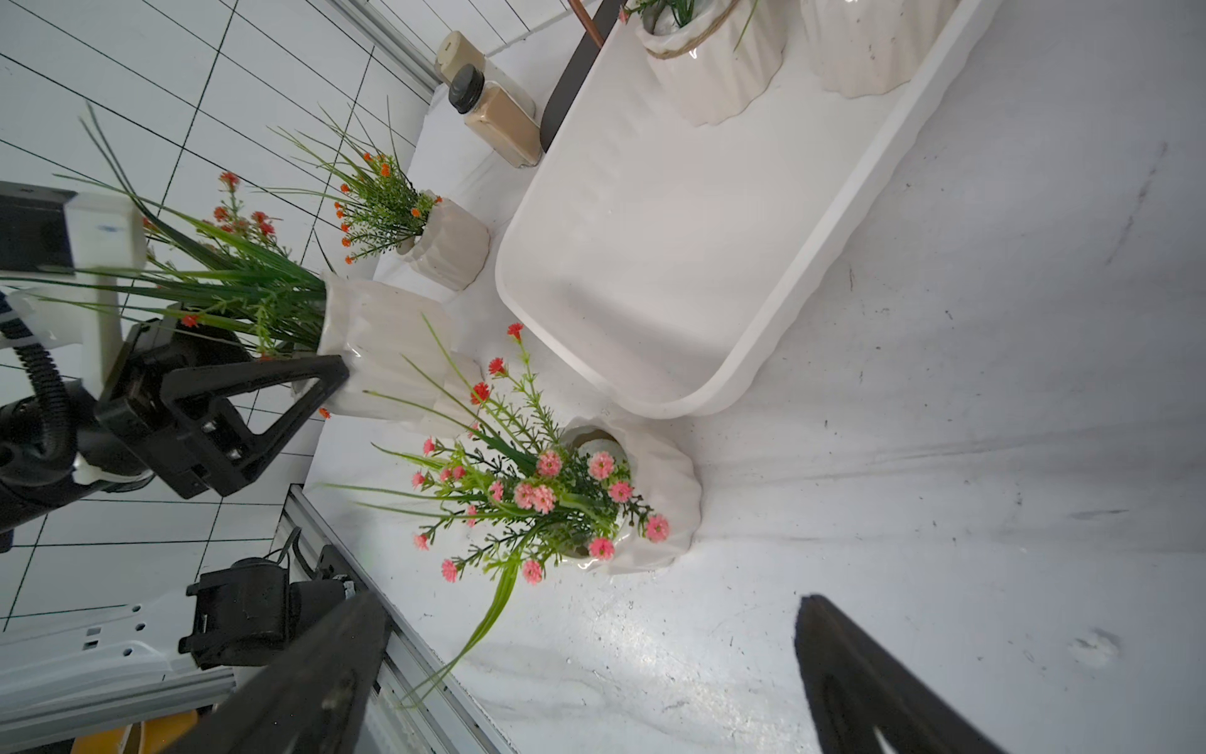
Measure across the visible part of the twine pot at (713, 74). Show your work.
Physical span ≈ 9.7 cm
Opposite edges: (657, 77), (785, 38)
Span in the image = sqrt((785 - 657)^2 + (77 - 38)^2) = 134 px
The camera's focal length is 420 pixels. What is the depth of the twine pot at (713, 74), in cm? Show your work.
Depth = focal length * physical span / span in the image = 420 * 9.7 / 134 = 30.4 cm
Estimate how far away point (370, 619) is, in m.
0.088
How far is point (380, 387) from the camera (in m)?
0.274
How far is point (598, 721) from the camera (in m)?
0.290
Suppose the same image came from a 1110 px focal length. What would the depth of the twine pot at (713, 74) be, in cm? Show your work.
Depth = focal length * physical span / span in the image = 1110 * 9.7 / 134 = 80.4 cm
